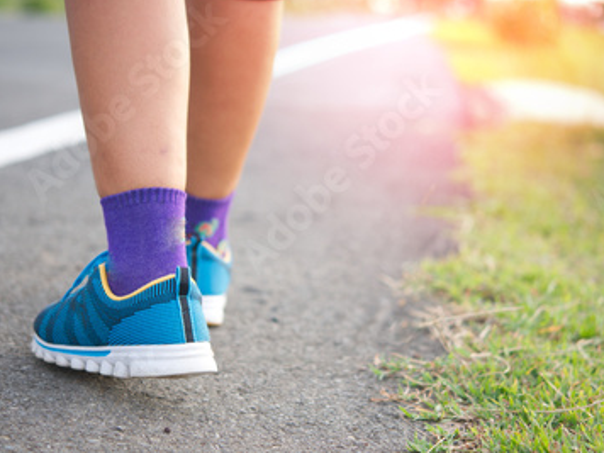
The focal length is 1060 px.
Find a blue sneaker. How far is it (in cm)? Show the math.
Pixel: (126, 328)
Opposite edges: (34, 324), (207, 329)
Span in the image = √((207 - 34)² + (329 - 324)²) = 173 px
Real span ≈ 16.3 cm
Distance from the camera = focal length · real span / span in the image = 1060 · 16.3 / 173 = 99.9 cm
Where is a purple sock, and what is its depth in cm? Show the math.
Pixel: (143, 236)
Opposite edges: (126, 294), (156, 189)
Span in the image = √((156 - 126)² + (294 - 189)²) = 109 px
Real span ≈ 10.4 cm
Distance from the camera = focal length · real span / span in the image = 1060 · 10.4 / 109 = 101.1 cm
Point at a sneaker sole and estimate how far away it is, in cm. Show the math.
Pixel: (131, 358)
Opposite edges: (33, 352), (216, 363)
Span in the image = √((216 - 33)² + (363 - 352)²) = 183 px
Real span ≈ 17.1 cm
Distance from the camera = focal length · real span / span in the image = 1060 · 17.1 / 183 = 99.0 cm
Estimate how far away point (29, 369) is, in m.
1.05
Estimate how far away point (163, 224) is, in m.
1.00
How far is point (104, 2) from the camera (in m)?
0.99
